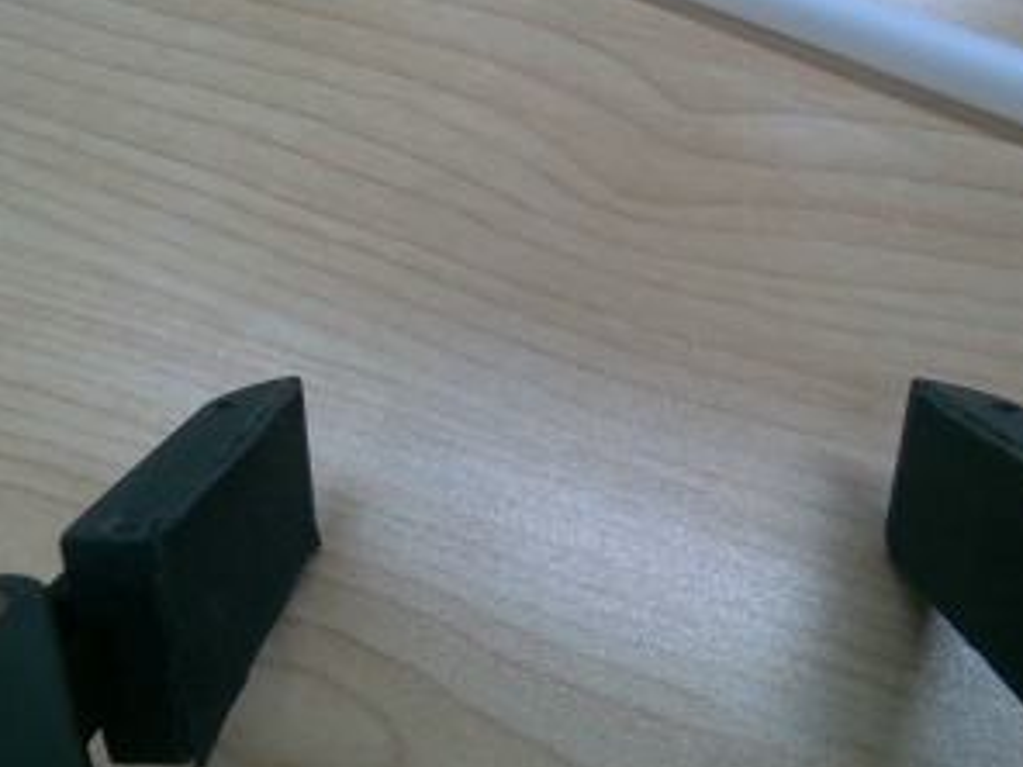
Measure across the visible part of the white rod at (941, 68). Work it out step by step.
Physical span: about 1.2 cm
Edges: (934, 90), (956, 28)
Span in pixels = sqrt((956 - 934)^2 + (90 - 28)^2) = 66 px
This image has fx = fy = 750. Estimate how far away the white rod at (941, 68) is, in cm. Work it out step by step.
Depth = focal length * physical span / span in pixels = 750 * 1.2 / 66 = 13.6 cm
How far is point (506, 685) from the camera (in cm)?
9.3
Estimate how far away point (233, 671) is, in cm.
7.1
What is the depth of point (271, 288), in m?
0.12
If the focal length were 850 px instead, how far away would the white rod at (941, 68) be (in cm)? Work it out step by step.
Depth = focal length * physical span / span in pixels = 850 * 1.2 / 66 = 15.5 cm
